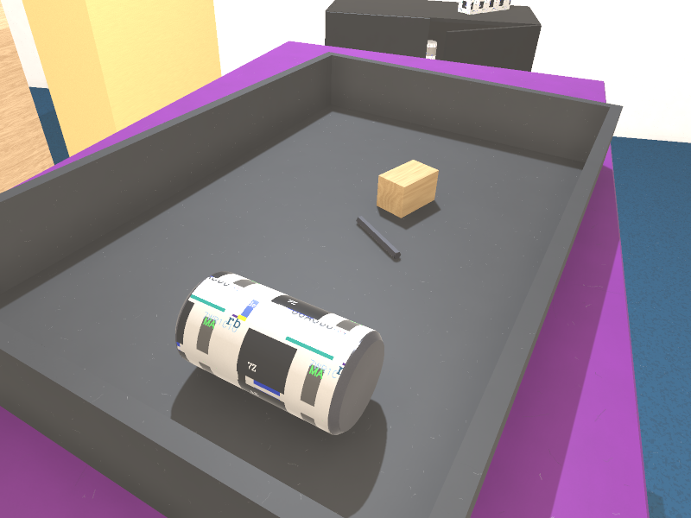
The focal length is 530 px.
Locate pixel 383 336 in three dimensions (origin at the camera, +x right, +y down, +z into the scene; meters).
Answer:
(0.028, 0.058, 0.396)

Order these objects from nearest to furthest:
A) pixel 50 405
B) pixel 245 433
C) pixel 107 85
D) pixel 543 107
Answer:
pixel 50 405
pixel 245 433
pixel 543 107
pixel 107 85

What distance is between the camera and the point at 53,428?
0.998 feet

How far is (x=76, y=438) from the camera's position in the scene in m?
0.292

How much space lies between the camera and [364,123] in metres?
0.738

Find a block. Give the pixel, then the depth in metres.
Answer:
(407, 188), 0.518 metres

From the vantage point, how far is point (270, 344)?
0.304 meters

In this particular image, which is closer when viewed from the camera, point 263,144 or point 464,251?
point 464,251

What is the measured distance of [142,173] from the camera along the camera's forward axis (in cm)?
51.2

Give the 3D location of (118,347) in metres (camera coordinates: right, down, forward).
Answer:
(-0.164, 0.064, 0.379)

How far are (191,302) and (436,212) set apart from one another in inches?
11.73

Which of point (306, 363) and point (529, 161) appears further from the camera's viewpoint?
point (529, 161)

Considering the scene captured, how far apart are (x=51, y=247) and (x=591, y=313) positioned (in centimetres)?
45.6

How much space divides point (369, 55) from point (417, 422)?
0.856 metres

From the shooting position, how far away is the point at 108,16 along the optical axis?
1.596 meters

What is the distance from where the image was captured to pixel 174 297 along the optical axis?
16.74 inches

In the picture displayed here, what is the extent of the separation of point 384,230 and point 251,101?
246mm

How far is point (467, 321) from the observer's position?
412 mm

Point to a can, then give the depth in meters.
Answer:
(281, 350), 0.302 meters
